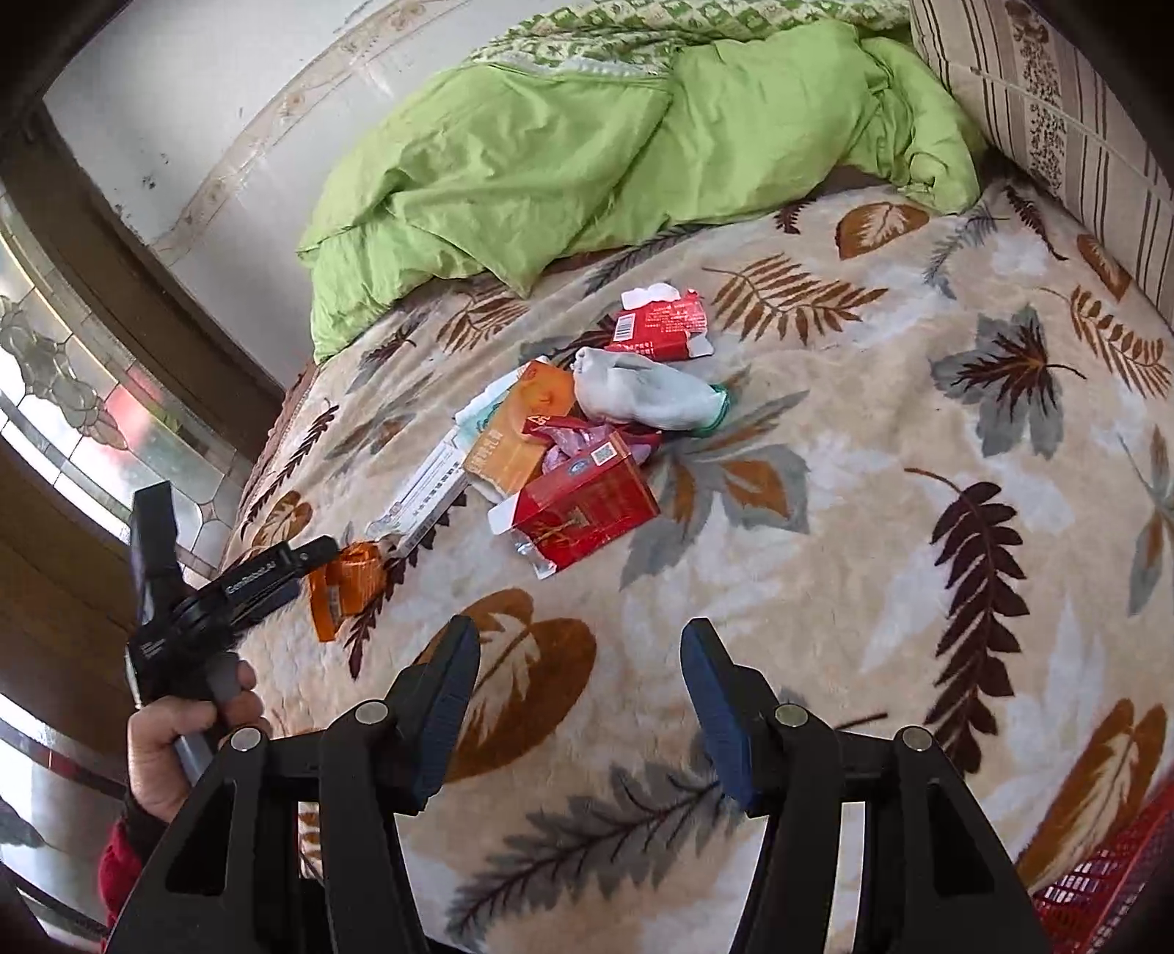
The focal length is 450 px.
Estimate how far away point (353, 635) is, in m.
0.312
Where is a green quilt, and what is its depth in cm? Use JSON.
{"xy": [605, 124], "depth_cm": 39.6}
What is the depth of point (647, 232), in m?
0.476
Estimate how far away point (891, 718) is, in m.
0.148
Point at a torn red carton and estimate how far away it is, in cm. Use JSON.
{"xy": [593, 498], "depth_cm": 24.7}
